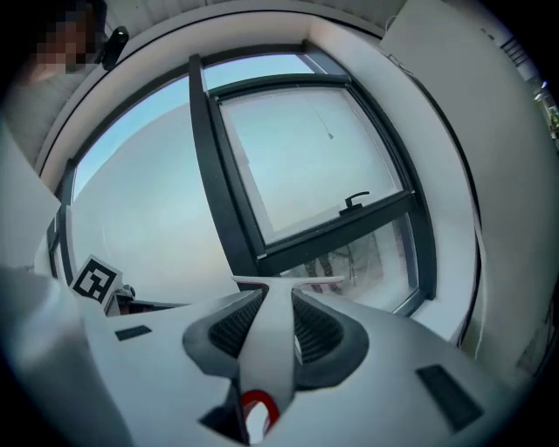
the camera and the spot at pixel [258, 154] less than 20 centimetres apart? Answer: No.
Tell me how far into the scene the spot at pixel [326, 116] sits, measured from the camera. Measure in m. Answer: 0.566 metres.
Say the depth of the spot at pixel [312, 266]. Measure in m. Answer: 0.493 metres.
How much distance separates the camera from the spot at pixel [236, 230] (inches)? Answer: 15.2 inches.
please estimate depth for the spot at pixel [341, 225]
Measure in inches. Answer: 18.5 inches.
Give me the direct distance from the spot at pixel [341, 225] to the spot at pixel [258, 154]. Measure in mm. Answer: 449 millimetres.
